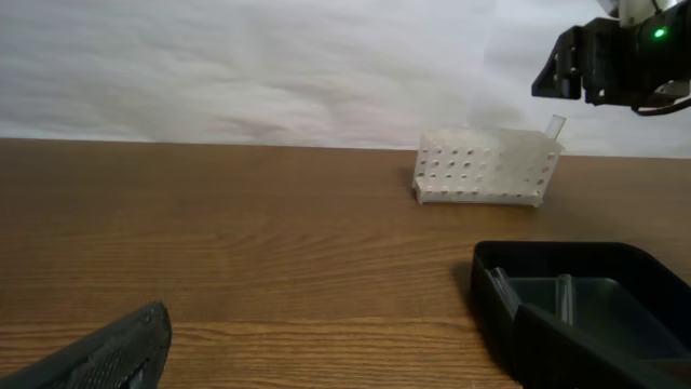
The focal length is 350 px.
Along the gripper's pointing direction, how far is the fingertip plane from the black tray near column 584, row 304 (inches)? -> 7.6 inches in the pointing direction.
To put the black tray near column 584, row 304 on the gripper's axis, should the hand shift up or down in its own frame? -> It's down.
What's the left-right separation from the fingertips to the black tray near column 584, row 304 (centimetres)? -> Looks like 23.7 centimetres to the right.
